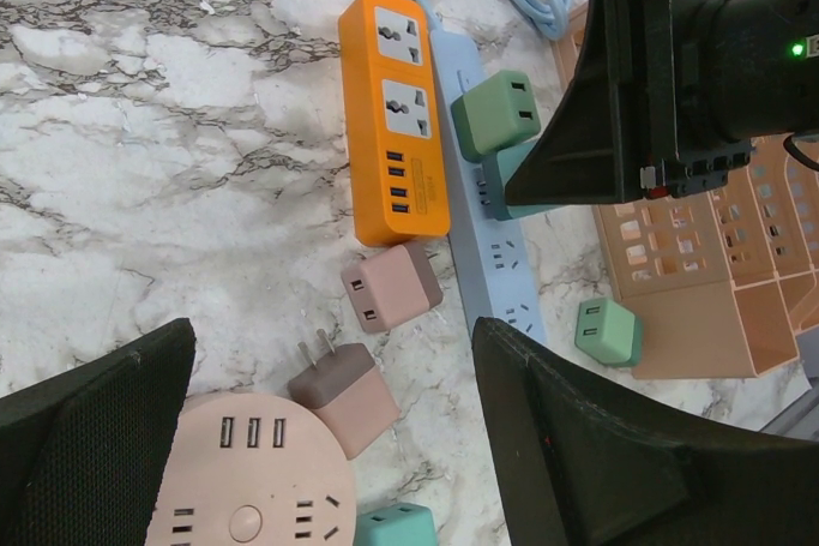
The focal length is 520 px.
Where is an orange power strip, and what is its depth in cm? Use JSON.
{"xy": [393, 143], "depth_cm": 30.2}
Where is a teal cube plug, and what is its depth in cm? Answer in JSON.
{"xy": [609, 327], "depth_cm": 38.6}
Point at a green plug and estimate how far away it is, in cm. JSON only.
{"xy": [497, 120], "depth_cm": 30.7}
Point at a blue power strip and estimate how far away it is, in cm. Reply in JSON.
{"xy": [486, 240], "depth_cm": 33.0}
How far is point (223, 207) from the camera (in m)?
0.272
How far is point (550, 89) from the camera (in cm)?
45.3
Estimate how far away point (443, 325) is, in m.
0.333
